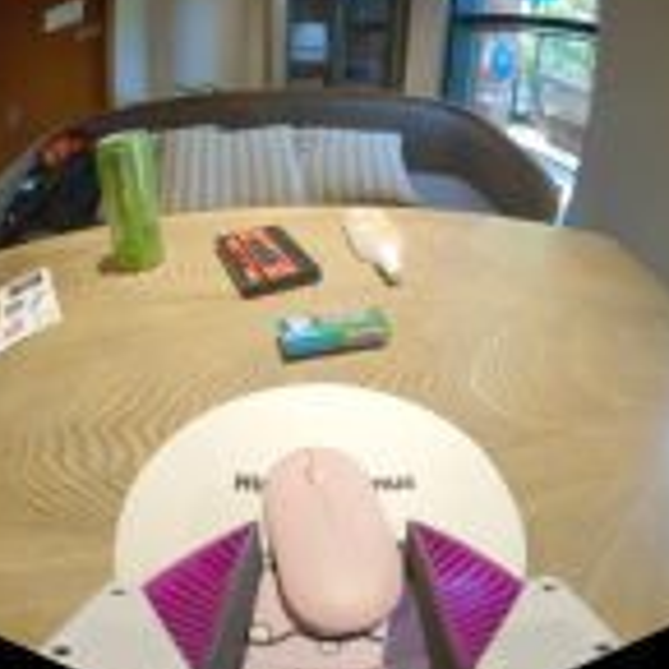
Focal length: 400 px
Please verify whether the lens is less than 200 mm from point column 269, row 399. -> No
Please verify whether the lens is less than 110 mm from the pale round mat at column 237, row 472. -> No
Please verify whether the lens is less than 200 mm from the dark red-marked box at column 265, row 260. -> No
Please verify whether the lens is less than 600 mm from the green can at column 131, row 191. -> Yes
